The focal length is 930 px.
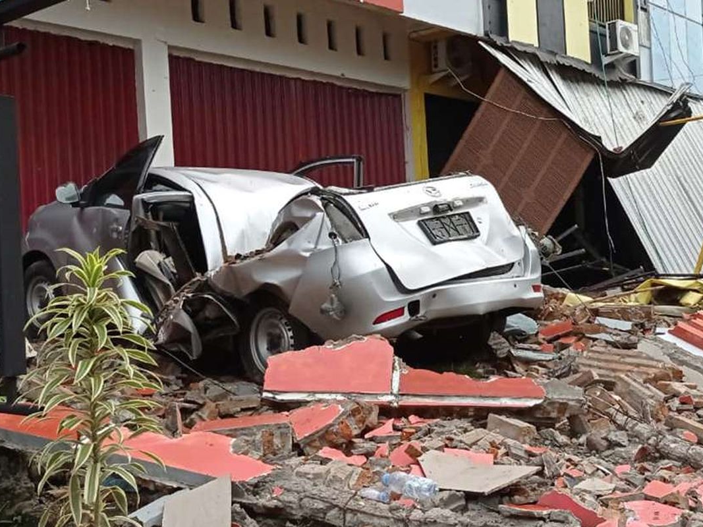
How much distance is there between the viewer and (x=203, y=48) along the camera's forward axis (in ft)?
37.3

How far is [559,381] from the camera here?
6.09 m

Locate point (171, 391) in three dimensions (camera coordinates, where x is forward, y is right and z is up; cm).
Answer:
(674, -130, -93)

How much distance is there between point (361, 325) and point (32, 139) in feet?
16.8

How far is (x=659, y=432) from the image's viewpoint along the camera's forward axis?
536 cm

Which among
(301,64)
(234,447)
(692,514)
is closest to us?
(692,514)

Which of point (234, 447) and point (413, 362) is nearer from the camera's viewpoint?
point (234, 447)

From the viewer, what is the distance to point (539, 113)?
13.0m

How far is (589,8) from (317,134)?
6.97 metres

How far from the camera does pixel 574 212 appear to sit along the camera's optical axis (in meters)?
15.5

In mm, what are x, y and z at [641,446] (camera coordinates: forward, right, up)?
(5112, 1594, -1009)

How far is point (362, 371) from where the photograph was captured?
575 cm

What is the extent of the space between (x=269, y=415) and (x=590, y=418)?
1.93 metres

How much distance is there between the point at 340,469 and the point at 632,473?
58.7 inches

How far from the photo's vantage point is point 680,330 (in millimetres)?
8233

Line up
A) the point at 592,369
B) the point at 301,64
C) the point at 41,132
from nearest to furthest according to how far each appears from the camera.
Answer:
the point at 592,369, the point at 41,132, the point at 301,64

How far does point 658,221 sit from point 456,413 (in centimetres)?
1018

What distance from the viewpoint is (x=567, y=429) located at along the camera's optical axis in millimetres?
5450

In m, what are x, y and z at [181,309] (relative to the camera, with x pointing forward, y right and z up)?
(7.00, -1.28, -0.34)

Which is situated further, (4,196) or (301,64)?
(301,64)

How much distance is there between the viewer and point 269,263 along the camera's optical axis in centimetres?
673

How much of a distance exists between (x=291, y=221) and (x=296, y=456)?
94.3 inches

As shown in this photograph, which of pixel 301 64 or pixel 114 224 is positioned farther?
pixel 301 64
